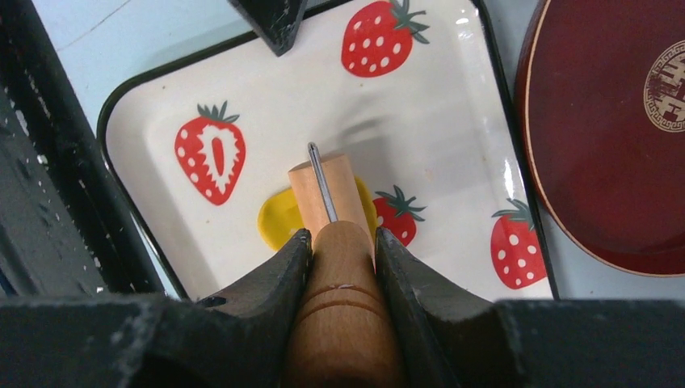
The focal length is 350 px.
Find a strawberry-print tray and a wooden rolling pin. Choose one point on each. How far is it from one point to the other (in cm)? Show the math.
Strawberry-print tray: at (384, 85), depth ≈ 24.2 cm
Wooden rolling pin: at (343, 353), depth ≈ 8.1 cm
Difference in the image plane ≈ 11.7 cm
Depth difference = 24.2 - 8.1 = 16.1 cm
Distance = sqrt(difference in the image plane^2 + depth difference^2) = sqrt(11.7^2 + 16.1^2) = 19.9 cm
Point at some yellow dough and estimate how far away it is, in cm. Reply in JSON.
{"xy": [279, 218], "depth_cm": 24.9}
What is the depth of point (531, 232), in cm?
27.4
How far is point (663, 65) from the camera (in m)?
0.27
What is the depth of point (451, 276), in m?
0.28
